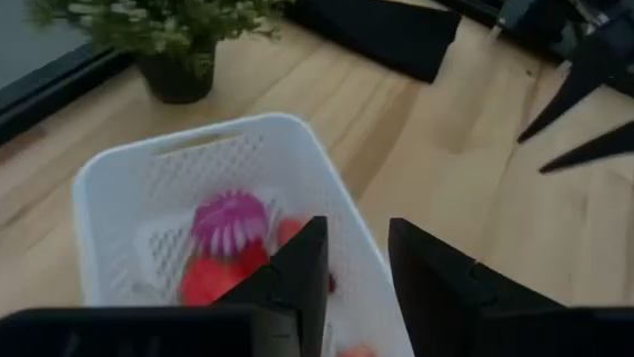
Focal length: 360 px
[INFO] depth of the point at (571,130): 17.0 inches
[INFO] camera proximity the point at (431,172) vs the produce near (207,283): the produce near (207,283)
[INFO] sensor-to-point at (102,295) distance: 7.1 inches
